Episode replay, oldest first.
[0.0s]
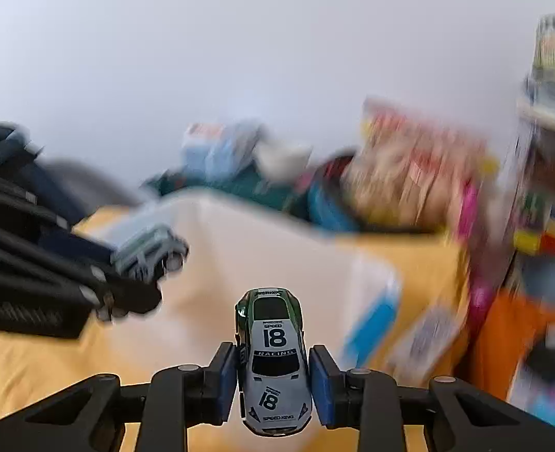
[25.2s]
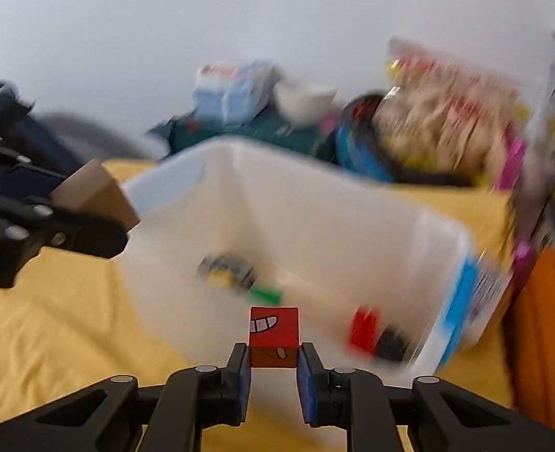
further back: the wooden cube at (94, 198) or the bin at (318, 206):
The bin
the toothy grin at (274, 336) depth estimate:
142 millimeters
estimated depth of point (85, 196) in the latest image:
159 millimeters
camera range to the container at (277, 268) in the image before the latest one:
411 millimeters
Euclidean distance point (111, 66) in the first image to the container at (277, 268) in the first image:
799 millimeters
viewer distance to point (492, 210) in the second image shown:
412 millimeters
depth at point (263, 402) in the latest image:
285 millimeters
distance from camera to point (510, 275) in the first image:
585 millimeters
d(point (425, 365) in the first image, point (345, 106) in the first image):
518 millimeters
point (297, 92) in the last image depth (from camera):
600 millimeters
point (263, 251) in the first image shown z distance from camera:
417 millimeters
